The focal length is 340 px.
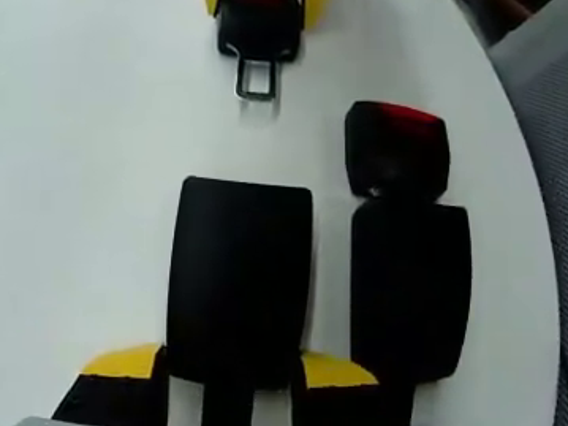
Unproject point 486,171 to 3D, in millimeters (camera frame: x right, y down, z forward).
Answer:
(134, -23, 190)

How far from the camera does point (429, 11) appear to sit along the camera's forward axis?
0.819 ft

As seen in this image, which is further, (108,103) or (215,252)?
(108,103)

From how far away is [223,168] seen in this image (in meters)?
0.157

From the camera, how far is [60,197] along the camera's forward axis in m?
0.135

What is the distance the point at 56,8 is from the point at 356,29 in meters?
0.233

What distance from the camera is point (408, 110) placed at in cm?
15.8

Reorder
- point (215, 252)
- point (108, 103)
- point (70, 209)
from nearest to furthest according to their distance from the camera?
1. point (215, 252)
2. point (70, 209)
3. point (108, 103)

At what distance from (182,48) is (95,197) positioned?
106 millimetres

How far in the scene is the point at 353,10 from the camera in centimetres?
22.4

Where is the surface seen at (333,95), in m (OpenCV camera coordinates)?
(0.030, -0.067, 0.185)

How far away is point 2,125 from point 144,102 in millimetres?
92

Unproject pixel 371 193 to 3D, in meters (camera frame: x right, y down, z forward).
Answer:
(0.041, -0.008, 0.154)

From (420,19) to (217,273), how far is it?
10.53 inches

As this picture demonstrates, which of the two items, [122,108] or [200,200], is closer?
[200,200]

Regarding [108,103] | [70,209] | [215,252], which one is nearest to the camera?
[215,252]

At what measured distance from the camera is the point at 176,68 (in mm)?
173

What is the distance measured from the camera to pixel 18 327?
4.35 inches

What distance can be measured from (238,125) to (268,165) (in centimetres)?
2.7

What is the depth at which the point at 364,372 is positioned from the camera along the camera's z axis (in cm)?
9.0

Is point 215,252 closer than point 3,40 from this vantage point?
Yes

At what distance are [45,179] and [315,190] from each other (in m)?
0.136

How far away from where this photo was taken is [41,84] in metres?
0.154
